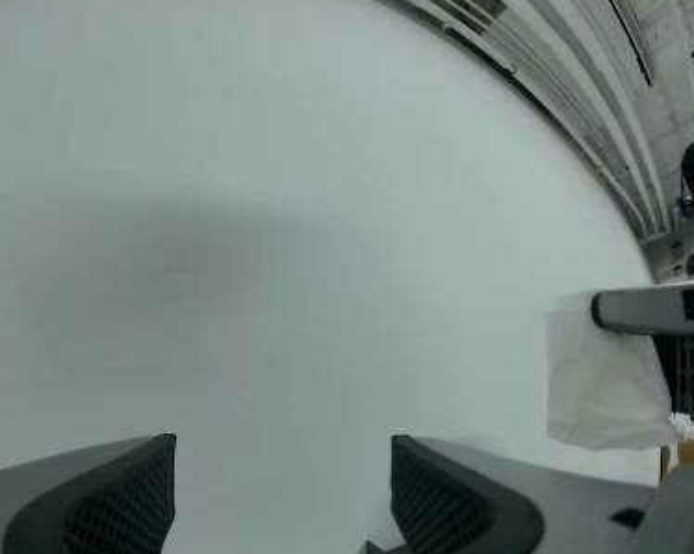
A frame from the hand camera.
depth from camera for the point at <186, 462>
~4.9 inches.
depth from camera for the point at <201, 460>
~5.1 inches.
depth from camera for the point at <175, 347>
~5.7 inches.
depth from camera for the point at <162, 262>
~6.3 inches.
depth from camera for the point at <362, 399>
~8.0 inches.
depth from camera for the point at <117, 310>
~5.3 inches.
